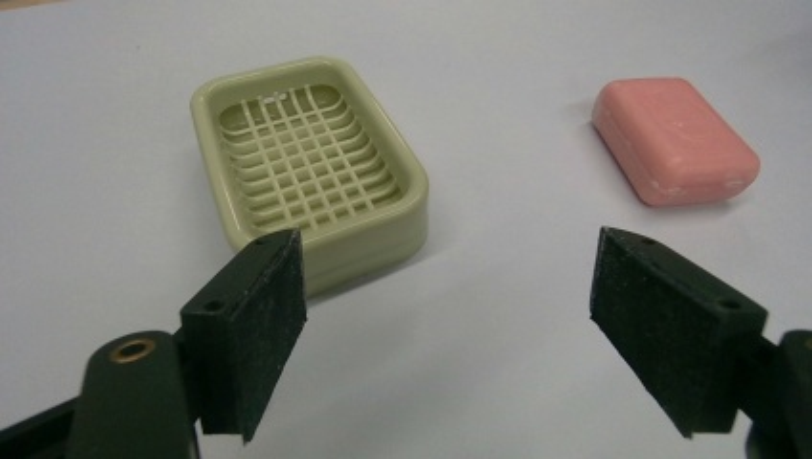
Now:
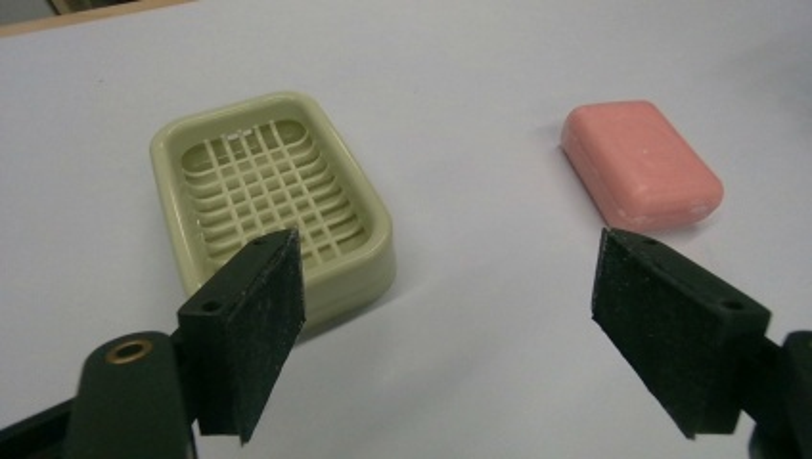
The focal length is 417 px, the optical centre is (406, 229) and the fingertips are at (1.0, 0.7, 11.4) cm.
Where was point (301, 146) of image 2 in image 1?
[336, 110]
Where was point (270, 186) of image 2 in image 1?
[306, 147]
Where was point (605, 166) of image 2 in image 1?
[638, 138]
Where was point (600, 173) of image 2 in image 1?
[632, 144]
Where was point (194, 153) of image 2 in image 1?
[231, 114]
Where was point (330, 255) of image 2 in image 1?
[364, 210]
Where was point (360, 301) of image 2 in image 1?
[393, 257]
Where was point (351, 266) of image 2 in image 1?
[383, 221]
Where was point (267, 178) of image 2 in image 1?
[302, 140]
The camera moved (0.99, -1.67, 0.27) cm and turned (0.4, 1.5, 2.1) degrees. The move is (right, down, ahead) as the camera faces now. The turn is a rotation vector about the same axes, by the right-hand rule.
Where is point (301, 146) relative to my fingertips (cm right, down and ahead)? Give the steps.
In image 1: (336, 110)
Lens distortion: small
Corrected for the turn = (336, 110) rotated by (-0.4, -1.5, -2.1) degrees = (321, 115)
Parallax in y = 115 - 146 = -31 px
Pixels from centre = 115 - 229 = -114 px
Depth = (focal length · move down - pixels from centre · move ahead) / parallax = (417 · (-1.67) - (-114) · 0.27) / (-31) = (-696.39 - (-30.78)) / (-31) = -665.61 / (-31) = 21.5 cm
Right of the camera = (x - centre x) · depth / focal length = (301 - 406) · 21.5 / 417 = -5.4 cm
Down from the camera = (y - centre y) · depth / focal length = (146 - 229) · 21.5 / 417 = -4.3 cm
Offset = (right, down, depth) - fingertips = (-5.4, -4.3, 21.5) - (1.0, 0.7, 11.4) = (-6.4, -5.0, 10.1) cm
If I closed now, would that point be between the fingertips? no
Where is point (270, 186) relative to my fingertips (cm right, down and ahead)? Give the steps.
In image 1: (306, 147)
Lens distortion: small
Corrected for the turn = (306, 147) rotated by (-0.4, -1.5, -2.1) degrees = (292, 153)
Parallax in y = 153 - 186 = -33 px
Pixels from centre = 153 - 229 = -76 px
Depth = (focal length · move down - pixels from centre · move ahead) / parallax = (417 · (-1.67) - (-76) · 0.27) / (-33) = (-696.39 - (-20.52)) / (-33) = -675.87 / (-33) = 20.5 cm
Right of the camera = (x - centre x) · depth / focal length = (270 - 406) · 20.5 / 417 = -6.7 cm
Down from the camera = (y - centre y) · depth / focal length = (186 - 229) · 20.5 / 417 = -2.1 cm
Offset = (right, down, depth) - fingertips = (-6.7, -2.1, 20.5) - (1.0, 0.7, 11.4) = (-7.7, -2.8, 9.1) cm
If I closed now, would that point be between the fingertips? no
